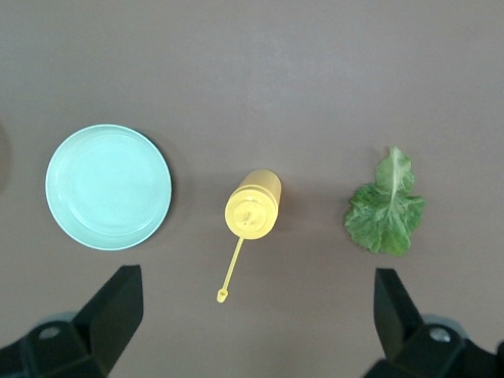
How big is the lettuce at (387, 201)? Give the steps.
True span ≈ 15.8 cm
Opposite edges: (369, 250), (406, 156)
Apparent span = √((406 - 369)² + (250 - 156)²) = 101 px
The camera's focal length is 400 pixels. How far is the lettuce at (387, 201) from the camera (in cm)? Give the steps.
Distance = focal length · true span / apparent span = 400 · 15.8 / 101 = 62.6 cm
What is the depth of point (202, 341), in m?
0.647
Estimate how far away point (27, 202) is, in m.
0.644
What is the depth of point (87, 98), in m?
0.633
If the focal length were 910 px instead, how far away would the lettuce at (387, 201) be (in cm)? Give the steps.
Distance = focal length · true span / apparent span = 910 · 15.8 / 101 = 142.4 cm
